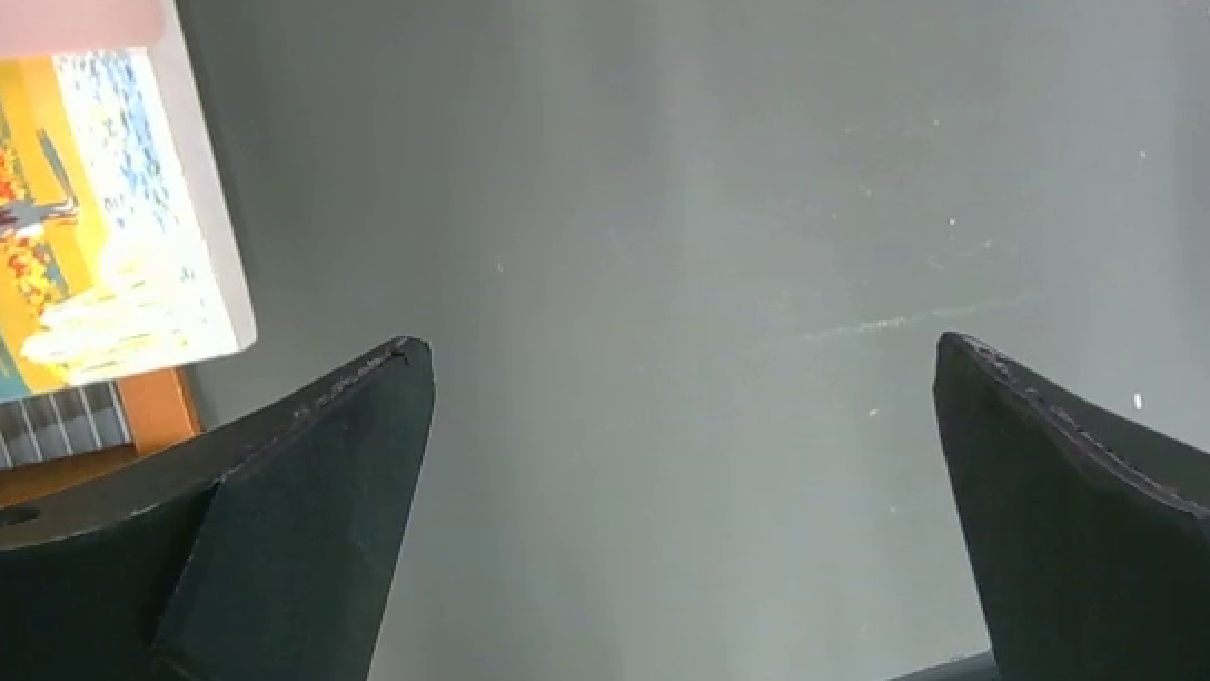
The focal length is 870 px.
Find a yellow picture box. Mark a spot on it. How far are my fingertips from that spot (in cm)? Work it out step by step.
Where the fingertips would meet: at (679, 356), depth: about 14.9 cm
Yellow picture box: at (85, 221), depth: about 26.8 cm
Ahead = object depth - fingertip depth = 26.8 - 14.9 = 11.9 cm
Right of the fingertips: about -18.4 cm
Down from the fingertips: about -2.6 cm
Total distance = sqrt(ahead^2 + right^2 + down^2) = sqrt(11.9^2 + (-18.4)^2 + (-2.6)^2) = 22.1 cm
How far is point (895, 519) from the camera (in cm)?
41.2
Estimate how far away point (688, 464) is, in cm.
38.3
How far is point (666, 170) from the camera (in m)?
0.354
